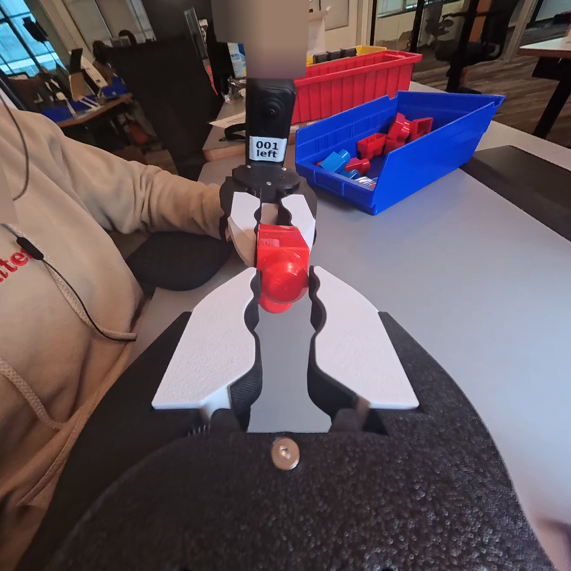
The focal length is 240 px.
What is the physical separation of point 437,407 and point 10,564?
0.353 metres

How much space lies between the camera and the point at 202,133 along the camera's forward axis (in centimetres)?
114.0

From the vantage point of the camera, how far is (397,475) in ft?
0.152

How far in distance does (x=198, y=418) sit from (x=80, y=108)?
4084 mm

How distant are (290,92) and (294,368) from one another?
0.837 ft

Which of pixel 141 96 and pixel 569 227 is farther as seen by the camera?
pixel 141 96

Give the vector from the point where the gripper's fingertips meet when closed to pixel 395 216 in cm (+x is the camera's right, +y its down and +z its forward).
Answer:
(18.0, -10.4, 24.6)

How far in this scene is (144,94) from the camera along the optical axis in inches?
37.70

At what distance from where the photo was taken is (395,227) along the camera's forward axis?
14.63 inches

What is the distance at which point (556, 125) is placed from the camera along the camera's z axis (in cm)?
215.4

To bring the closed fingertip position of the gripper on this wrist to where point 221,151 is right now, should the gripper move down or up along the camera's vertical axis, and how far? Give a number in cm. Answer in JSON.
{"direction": "up", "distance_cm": 38.4}

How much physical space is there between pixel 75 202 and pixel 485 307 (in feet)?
1.671

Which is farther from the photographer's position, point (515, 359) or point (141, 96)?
point (141, 96)

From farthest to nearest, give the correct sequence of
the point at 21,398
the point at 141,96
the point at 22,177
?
1. the point at 141,96
2. the point at 22,177
3. the point at 21,398

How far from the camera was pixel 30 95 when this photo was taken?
2633 mm

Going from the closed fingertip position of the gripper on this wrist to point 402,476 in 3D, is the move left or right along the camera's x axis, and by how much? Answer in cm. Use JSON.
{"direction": "right", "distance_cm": 2.3}

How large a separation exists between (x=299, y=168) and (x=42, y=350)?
462 millimetres

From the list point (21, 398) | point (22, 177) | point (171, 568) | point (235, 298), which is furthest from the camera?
point (22, 177)

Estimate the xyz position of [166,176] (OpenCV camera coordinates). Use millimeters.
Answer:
(-207, -189, 417)

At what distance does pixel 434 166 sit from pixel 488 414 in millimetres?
383

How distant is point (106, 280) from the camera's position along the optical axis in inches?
12.57

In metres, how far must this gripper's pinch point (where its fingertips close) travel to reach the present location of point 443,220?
0.342

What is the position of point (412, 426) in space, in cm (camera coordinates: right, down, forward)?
(3.1, 3.4, 5.8)

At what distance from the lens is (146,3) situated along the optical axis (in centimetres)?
390.8

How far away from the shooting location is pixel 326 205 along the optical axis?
0.447 m

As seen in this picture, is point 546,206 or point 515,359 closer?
point 515,359

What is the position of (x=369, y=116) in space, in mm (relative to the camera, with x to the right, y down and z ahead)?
(179, -362, 513)
